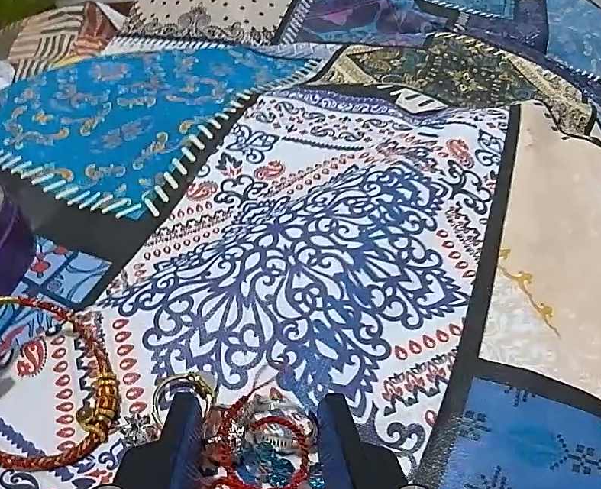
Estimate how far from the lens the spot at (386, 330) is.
0.147 m
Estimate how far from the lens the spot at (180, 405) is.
0.105 m
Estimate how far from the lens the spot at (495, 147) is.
0.220 m
